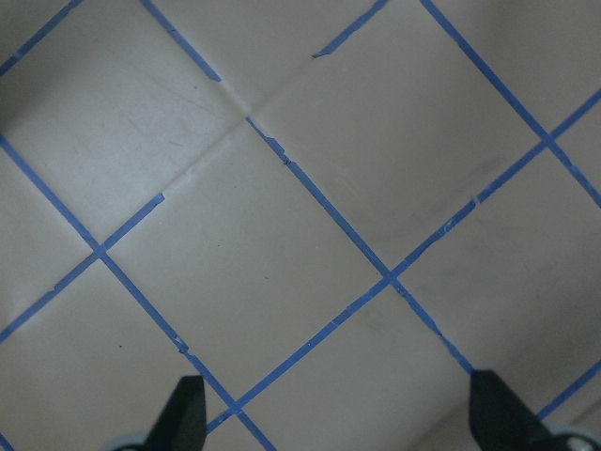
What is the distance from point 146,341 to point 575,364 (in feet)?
1.645

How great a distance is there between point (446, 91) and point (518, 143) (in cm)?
10.2

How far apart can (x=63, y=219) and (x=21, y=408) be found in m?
0.235

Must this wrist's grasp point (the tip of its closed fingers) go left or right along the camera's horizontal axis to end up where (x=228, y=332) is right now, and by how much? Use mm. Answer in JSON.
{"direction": "left", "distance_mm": 99}

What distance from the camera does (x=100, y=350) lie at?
519 millimetres

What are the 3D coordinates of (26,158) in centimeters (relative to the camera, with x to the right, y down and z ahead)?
(-32.7, -8.0, 51.7)

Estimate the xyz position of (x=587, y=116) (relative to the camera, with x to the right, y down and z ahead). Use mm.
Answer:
(326, -125, 497)

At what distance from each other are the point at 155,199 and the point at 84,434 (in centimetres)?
29.5

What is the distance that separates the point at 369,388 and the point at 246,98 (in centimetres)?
36.8

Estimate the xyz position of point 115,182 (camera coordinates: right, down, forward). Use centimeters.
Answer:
(-22.1, -5.0, 51.4)

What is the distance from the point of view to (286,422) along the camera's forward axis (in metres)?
0.515

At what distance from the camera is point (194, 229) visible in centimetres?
51.3

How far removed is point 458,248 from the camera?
0.505m

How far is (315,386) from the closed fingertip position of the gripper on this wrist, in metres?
0.377

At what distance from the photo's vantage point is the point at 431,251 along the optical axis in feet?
1.660

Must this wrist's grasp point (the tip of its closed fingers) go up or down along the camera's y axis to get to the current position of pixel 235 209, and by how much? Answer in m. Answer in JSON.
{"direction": "up", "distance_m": 0.076}

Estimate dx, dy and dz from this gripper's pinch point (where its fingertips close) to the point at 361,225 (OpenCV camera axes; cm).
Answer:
(5.6, -5.8, 34.7)

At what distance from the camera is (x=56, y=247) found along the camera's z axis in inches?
20.39

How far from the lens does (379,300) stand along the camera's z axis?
50.9 cm

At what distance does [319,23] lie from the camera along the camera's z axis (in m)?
0.503

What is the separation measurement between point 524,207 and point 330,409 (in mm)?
325

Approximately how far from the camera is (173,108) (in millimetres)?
510
